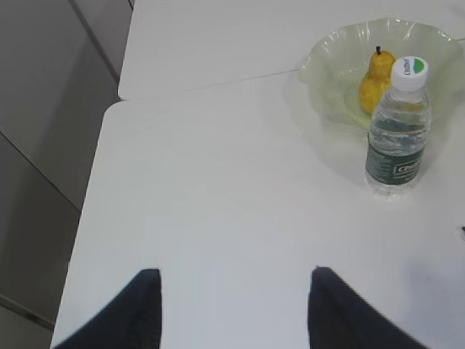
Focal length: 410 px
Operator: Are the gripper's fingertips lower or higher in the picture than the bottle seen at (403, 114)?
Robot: In the picture, the gripper's fingertips appear lower than the bottle seen at (403, 114).
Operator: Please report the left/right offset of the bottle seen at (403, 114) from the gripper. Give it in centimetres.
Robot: Probably 17.0 centimetres right.
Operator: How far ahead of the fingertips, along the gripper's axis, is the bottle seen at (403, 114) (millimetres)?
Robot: Close to 312 millimetres.
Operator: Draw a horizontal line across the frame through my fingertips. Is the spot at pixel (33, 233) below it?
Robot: No.
